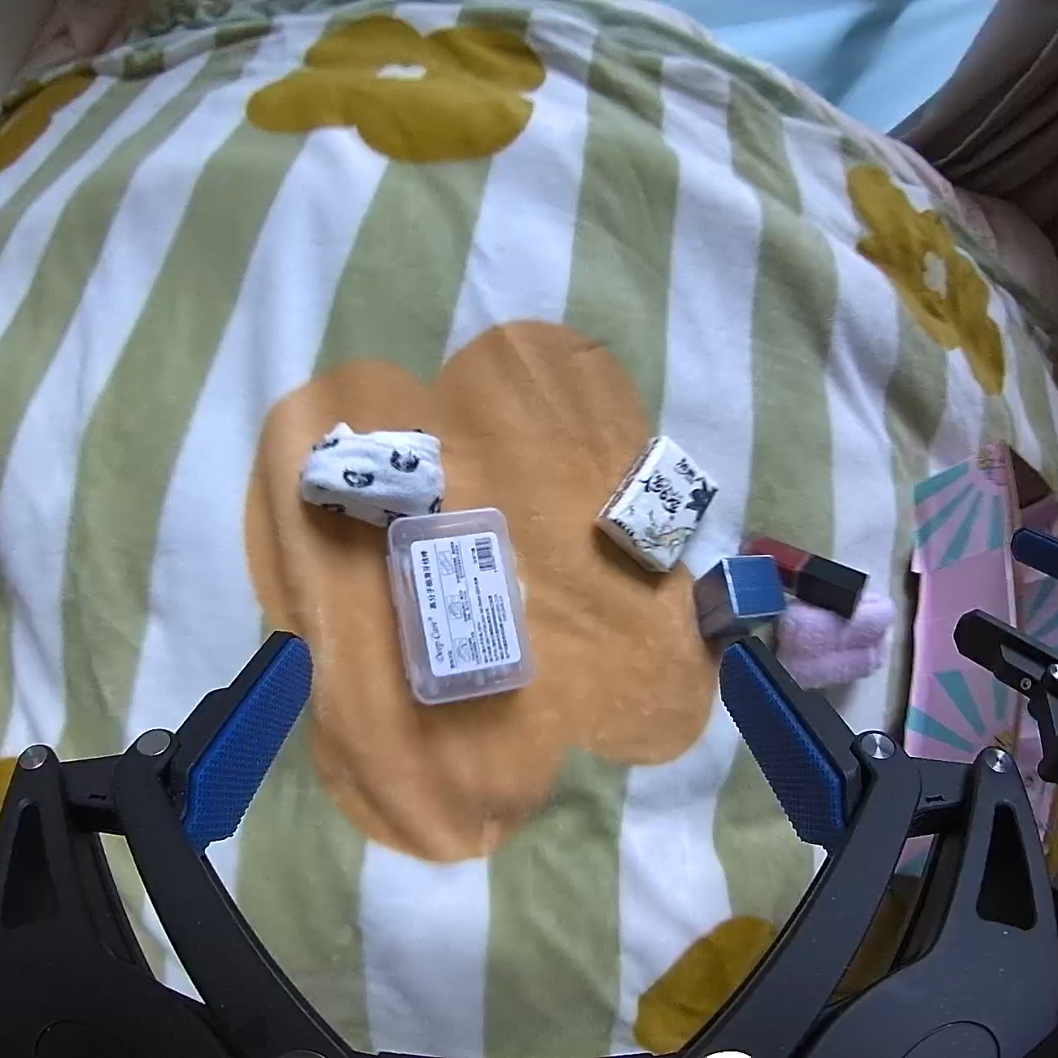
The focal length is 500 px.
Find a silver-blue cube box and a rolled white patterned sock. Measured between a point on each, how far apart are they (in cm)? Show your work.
Silver-blue cube box: at (740, 596), depth ≈ 24.2 cm
Rolled white patterned sock: at (373, 474), depth ≈ 22.6 cm
Offset across the image ≈ 19.3 cm
Depth offset = 24.2 - 22.6 = 1.6 cm
Total distance = sqrt(offset across the image^2 + depth offset^2) = sqrt(19.3^2 + 1.6^2) = 19.4 cm
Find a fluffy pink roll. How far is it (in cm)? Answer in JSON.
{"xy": [840, 644], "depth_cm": 23.8}
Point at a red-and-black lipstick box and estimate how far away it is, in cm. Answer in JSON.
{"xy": [811, 572], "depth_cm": 24.8}
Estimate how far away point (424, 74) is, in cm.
31.7
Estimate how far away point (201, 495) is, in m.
0.226
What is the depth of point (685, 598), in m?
0.272
